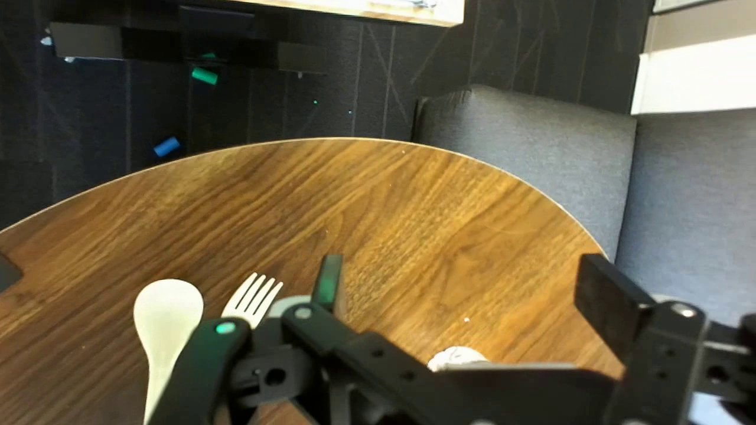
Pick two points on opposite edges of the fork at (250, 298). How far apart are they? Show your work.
Real size ≈ 2.4 cm
Endpoints: (236, 290), (267, 308)
Size in pixels = √((267 - 236)² + (308 - 290)²) = 36 px
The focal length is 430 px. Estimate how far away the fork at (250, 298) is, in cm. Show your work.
Depth = focal length × real size / size in pixels = 430 × 2.4 / 36 = 28.7 cm
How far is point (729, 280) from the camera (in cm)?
104.0
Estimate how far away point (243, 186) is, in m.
0.273
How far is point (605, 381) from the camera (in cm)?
9.3
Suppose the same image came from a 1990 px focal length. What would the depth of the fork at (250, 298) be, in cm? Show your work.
Depth = focal length × real size / size in pixels = 1990 × 2.4 / 36 = 132.7 cm
